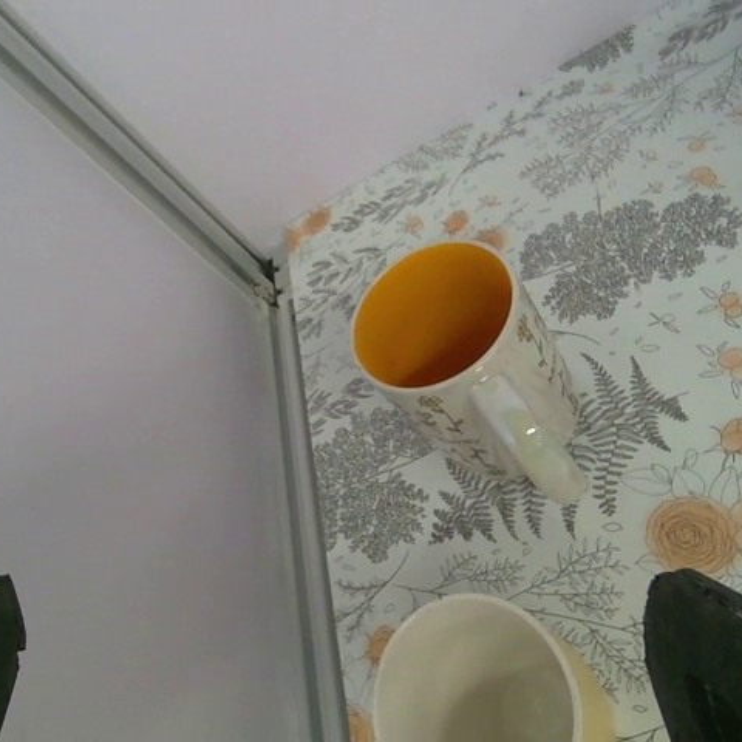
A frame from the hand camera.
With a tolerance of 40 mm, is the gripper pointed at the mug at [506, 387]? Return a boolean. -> False
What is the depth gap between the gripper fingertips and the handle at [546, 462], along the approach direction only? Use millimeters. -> Around 174 mm
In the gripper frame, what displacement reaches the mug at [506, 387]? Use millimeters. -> 80 mm right, 61 mm down and 194 mm forward
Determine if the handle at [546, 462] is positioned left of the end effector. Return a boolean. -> False
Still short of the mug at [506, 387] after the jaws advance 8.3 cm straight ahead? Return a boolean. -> True
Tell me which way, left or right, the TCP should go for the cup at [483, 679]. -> Right
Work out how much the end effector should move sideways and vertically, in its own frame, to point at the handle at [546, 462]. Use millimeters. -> 96 mm right and 87 mm down
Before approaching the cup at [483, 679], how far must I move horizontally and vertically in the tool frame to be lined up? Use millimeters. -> 77 mm right and 199 mm down
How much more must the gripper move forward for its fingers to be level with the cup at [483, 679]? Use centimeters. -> Around 15.7 cm
